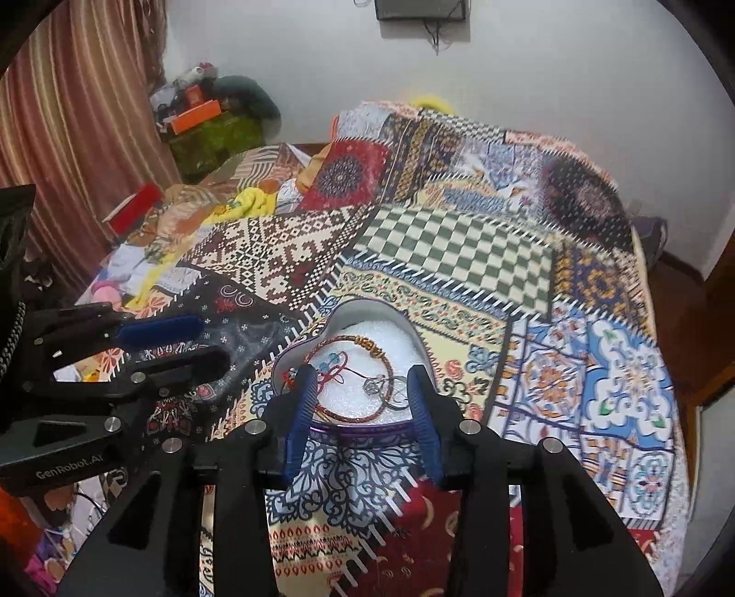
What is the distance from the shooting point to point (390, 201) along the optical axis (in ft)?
1.744

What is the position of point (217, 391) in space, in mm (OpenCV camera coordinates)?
(-117, 73, 207)

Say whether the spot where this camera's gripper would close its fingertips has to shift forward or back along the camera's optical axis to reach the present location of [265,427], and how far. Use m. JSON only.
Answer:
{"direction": "back", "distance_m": 0.051}

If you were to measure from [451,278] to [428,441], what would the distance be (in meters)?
0.199

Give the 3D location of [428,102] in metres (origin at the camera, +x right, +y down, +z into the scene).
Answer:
(0.340, -0.976, 1.093)

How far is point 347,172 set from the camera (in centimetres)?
56.8

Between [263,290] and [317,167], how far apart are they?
47.6 cm

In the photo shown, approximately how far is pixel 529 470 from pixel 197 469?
0.318 ft

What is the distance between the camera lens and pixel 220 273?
28.8cm

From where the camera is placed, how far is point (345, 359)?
0.181m

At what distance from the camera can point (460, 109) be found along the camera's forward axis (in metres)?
1.057

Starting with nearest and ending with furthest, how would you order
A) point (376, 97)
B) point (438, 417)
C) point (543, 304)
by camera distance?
point (438, 417) < point (543, 304) < point (376, 97)

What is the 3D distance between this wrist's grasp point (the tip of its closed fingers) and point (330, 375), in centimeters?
4.8

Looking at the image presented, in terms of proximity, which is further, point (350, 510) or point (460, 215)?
point (460, 215)

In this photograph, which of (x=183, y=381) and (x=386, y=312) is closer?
(x=183, y=381)

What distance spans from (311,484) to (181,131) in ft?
5.448

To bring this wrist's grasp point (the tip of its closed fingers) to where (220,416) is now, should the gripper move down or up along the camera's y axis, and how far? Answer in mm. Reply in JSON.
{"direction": "down", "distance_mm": 52}

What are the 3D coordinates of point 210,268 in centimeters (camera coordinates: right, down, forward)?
(-17.1, -4.0, 29.6)

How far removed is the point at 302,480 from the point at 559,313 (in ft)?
0.844

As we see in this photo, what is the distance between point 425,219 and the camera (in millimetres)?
294

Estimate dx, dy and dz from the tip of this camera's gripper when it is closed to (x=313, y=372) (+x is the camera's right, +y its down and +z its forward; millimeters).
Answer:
(-20, -8, -12)

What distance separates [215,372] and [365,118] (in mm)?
654

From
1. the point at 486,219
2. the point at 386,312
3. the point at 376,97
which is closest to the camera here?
the point at 386,312

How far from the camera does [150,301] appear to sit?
269 millimetres

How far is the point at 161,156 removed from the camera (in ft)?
4.220

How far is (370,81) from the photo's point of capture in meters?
1.098

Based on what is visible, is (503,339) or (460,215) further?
(460,215)
